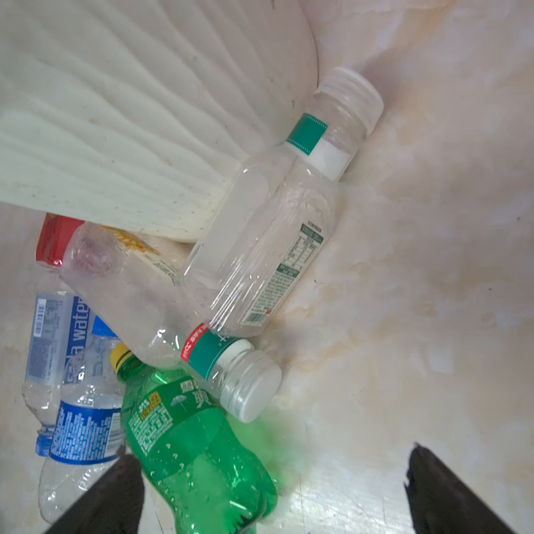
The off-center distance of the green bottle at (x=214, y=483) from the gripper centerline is 0.04m to the left.
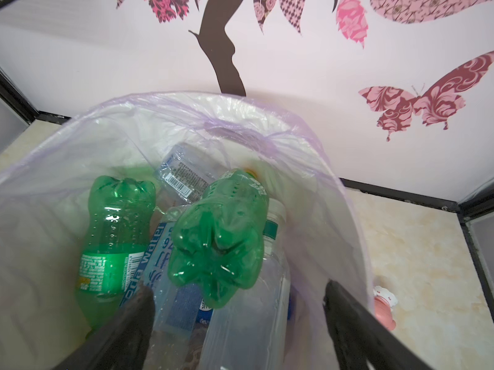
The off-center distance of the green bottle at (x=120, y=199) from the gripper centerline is 0.13m to the left.
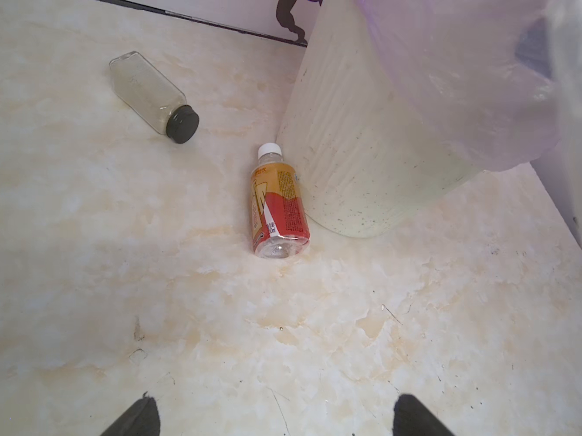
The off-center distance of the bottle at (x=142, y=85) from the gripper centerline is 0.15m to the left.
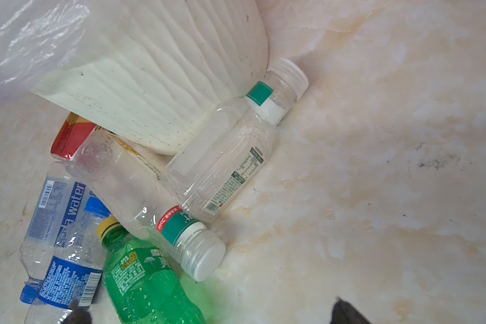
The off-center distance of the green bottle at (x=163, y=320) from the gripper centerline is 0.04m to the left.
